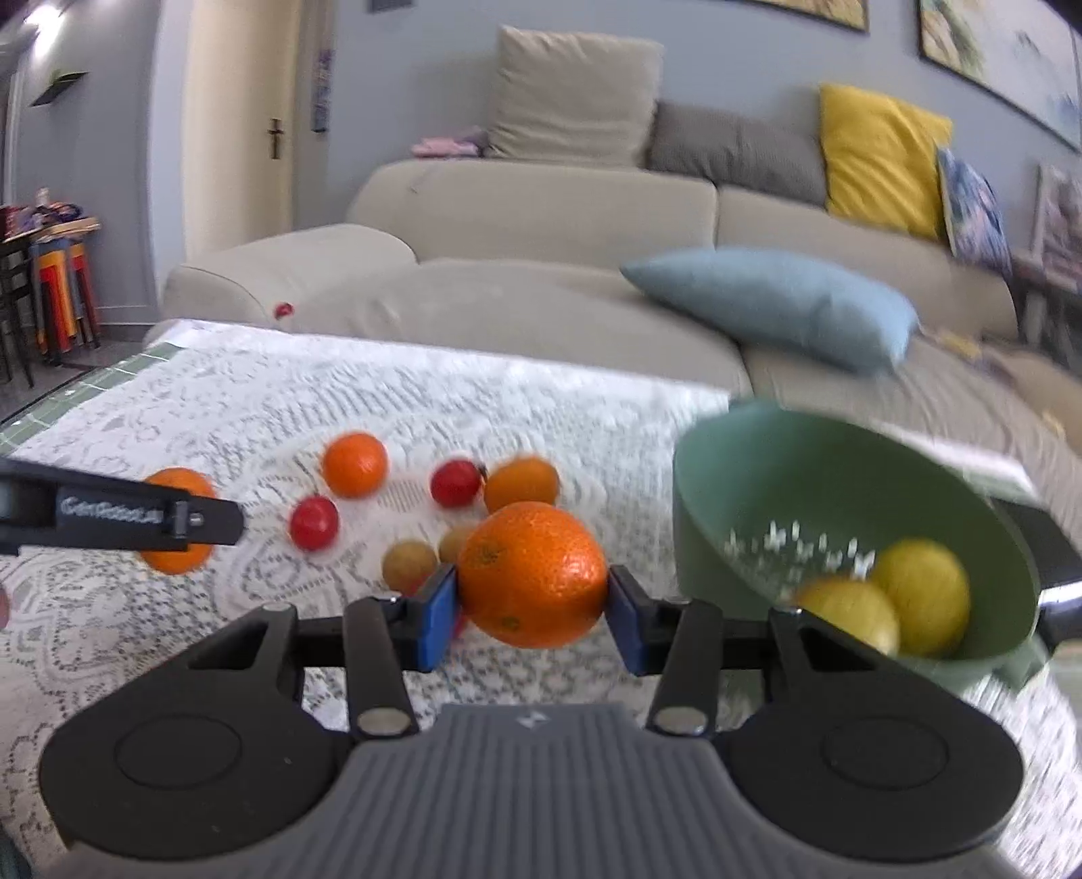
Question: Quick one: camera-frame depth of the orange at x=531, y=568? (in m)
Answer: Around 0.124m.

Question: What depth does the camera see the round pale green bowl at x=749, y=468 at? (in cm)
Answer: Around 27.6cm.

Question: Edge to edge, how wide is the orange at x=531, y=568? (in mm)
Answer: Around 40mm.

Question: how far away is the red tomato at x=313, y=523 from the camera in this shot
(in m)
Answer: Around 0.257m.

